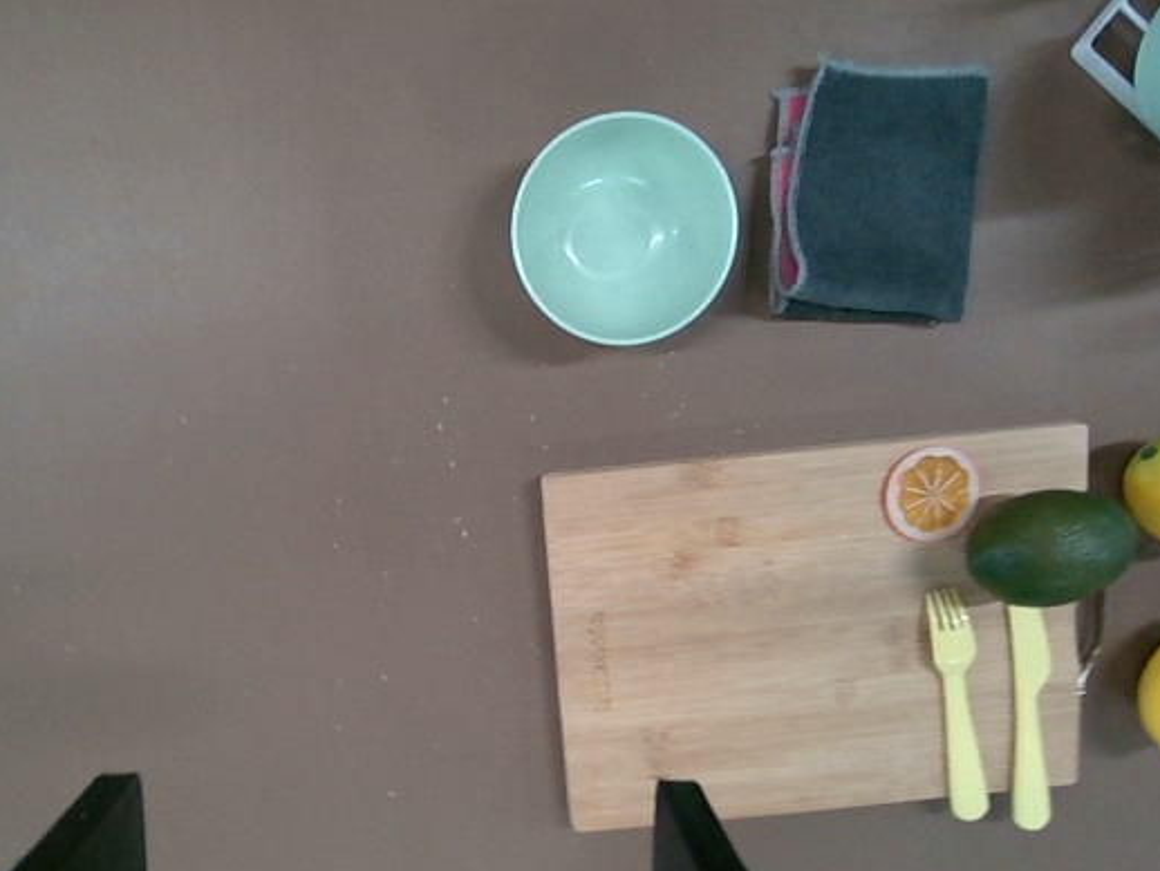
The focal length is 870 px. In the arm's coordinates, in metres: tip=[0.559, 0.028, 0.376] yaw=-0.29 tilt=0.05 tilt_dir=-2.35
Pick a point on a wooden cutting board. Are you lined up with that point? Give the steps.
Wooden cutting board: at (735, 594)
Going straight down, the gripper lands at: (454, 486)
Error right in the image ≈ 0.171 m
Error up in the image ≈ -0.066 m
Image right, in the arm's axes = (cos(yaw), sin(yaw)) = (cos(-0.29), sin(-0.29)) = (0.958, -0.286)
Image up, in the arm's axes = (-sin(yaw), cos(yaw)) = (0.286, 0.958)
Move = error right × image right + error up × image up = 0.171 × (0.958, -0.286) + (-0.066) × (0.286, 0.958) = (0.145, -0.112) m
New position = tip + move = (0.559, 0.028) + (0.145, -0.112) = (0.704, -0.084) m
Distance to move = √(0.145² + (-0.112)²) = 0.183 m
Lined up (within 0.02 m)? 0.183 ≥ 0.02, so no
